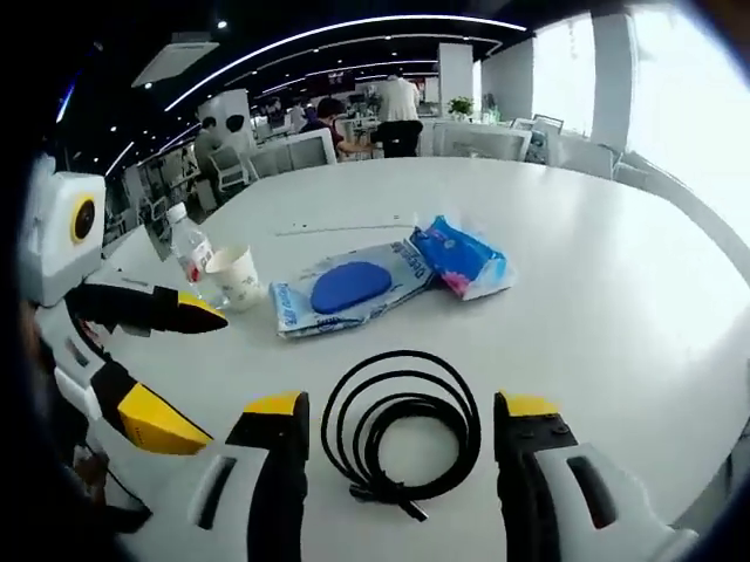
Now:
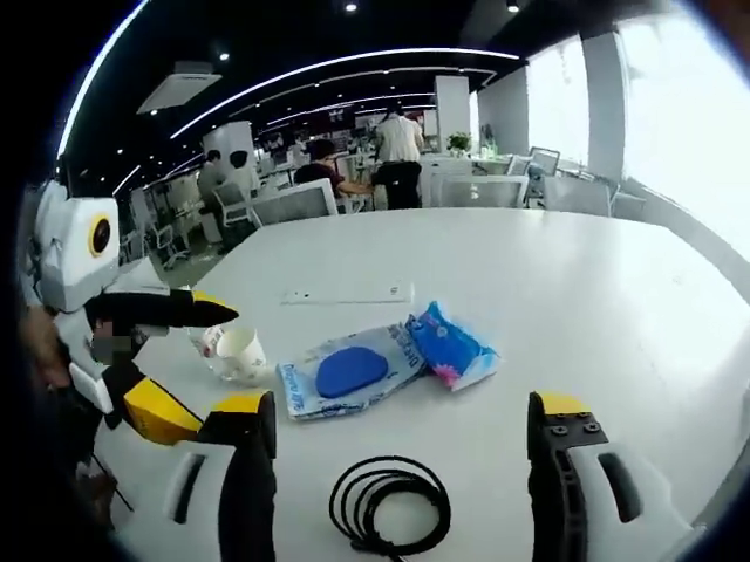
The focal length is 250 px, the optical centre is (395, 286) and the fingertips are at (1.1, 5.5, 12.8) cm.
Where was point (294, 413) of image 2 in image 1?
[285, 329]
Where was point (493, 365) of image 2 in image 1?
[507, 276]
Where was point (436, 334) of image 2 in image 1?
[443, 246]
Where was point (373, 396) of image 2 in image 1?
[375, 308]
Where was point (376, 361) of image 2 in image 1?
[379, 274]
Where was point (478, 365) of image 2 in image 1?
[491, 271]
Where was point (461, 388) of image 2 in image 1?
[472, 298]
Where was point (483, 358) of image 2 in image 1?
[496, 264]
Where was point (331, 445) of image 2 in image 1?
[325, 363]
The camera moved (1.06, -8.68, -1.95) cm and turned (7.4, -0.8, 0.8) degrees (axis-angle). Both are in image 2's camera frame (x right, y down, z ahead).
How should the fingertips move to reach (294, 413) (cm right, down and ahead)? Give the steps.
In image 1: (285, 329)
Lens distortion: too large to triangulate
Depth ≈ 29.2 cm
Right of the camera ≈ -13.9 cm
Down from the camera ≈ 17.7 cm
Offset = (right, down, depth) − fingertips = (-13.9, 17.7, 29.2) − (1.1, 5.5, 12.8) = (-15.0, 12.2, 16.4) cm
Between the fingers? no
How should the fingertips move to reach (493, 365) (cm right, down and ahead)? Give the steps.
In image 1: (507, 276)
Lens distortion: too large to triangulate
Depth ≈ 33.0 cm
Right of the camera ≈ 14.3 cm
Down from the camera ≈ 11.6 cm
Offset = (right, down, depth) − fingertips = (14.3, 11.6, 33.0) − (1.1, 5.5, 12.8) = (13.2, 6.1, 20.2) cm
Between the fingers? no
